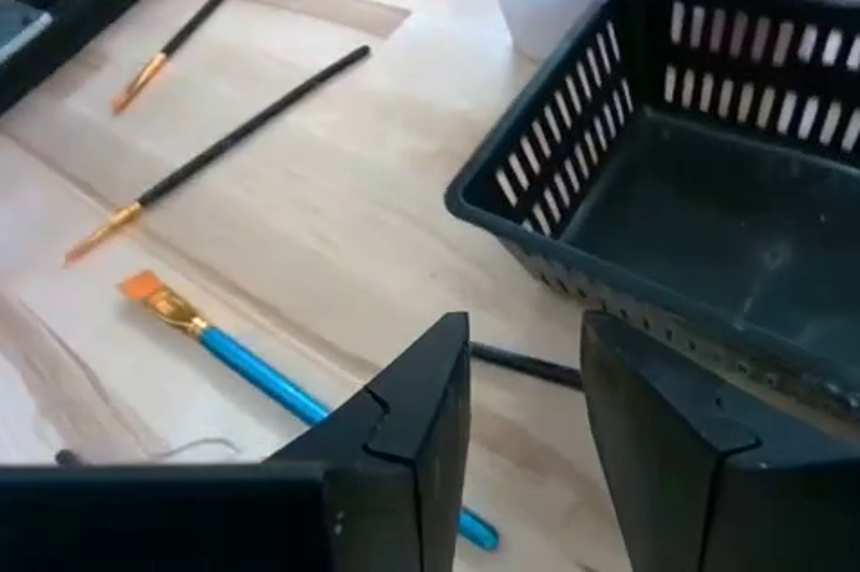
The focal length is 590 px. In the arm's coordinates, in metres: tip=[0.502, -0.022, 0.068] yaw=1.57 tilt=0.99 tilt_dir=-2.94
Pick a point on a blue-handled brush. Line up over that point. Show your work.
Blue-handled brush: at (145, 289)
Spot straight below the gripper: (600, 460)
Error right in the image ≈ -0.179 m
Error up in the image ≈ 0.078 m
Image right, in the arm's axes = (cos(yaw), sin(yaw)) = (cos(1.57), sin(1.57)) = (0.001, 1.000)
Image up, in the arm's axes = (-sin(yaw), cos(yaw)) = (-1.000, 0.001)
Move = error right × image right + error up × image up = -0.179 × (0.001, 1.000) + 0.078 × (-1.000, 0.001) = (-0.078, -0.179) m
Target = tip + move = (0.502, -0.022) + (-0.078, -0.179) = (0.424, -0.201) m
Distance to move = √((-0.078)² + (-0.179)²) = 0.195 m
Lined up before the move (within 0.02 m)? 0.195 ≥ 0.02, so no
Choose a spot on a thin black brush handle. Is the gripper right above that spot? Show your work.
Thin black brush handle: at (241, 132)
Spot straight below the gripper: (600, 460)
Error right in the image ≈ -0.155 m
Error up in the image ≈ 0.163 m
Image right, in the arm's axes = (cos(yaw), sin(yaw)) = (cos(1.57), sin(1.57)) = (0.001, 1.000)
Image up, in the arm's axes = (-sin(yaw), cos(yaw)) = (-1.000, 0.001)
Move = error right × image right + error up × image up = -0.155 × (0.001, 1.000) + 0.163 × (-1.000, 0.001) = (-0.163, -0.155) m
Target = tip + move = (0.502, -0.022) + (-0.163, -0.155) = (0.339, -0.177) m
Distance to move = √((-0.163)² + (-0.155)²) = 0.225 m
Lined up (within 0.02 m)? 0.225 ≥ 0.02, so no
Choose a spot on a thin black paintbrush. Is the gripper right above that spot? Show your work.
Thin black paintbrush: at (149, 73)
Spot straight below the gripper: (600, 460)
Error right in the image ≈ -0.232 m
Error up in the image ≈ 0.228 m
Image right, in the arm's axes = (cos(yaw), sin(yaw)) = (cos(1.57), sin(1.57)) = (0.001, 1.000)
Image up, in the arm's axes = (-sin(yaw), cos(yaw)) = (-1.000, 0.001)
Move = error right × image right + error up × image up = -0.232 × (0.001, 1.000) + 0.228 × (-1.000, 0.001) = (-0.228, -0.232) m
Target = tip + move = (0.502, -0.022) + (-0.228, -0.232) = (0.274, -0.254) m
Distance to move = √((-0.228)² + (-0.232)²) = 0.325 m
Lined up (within 0.02 m)? 0.325 ≥ 0.02, so no
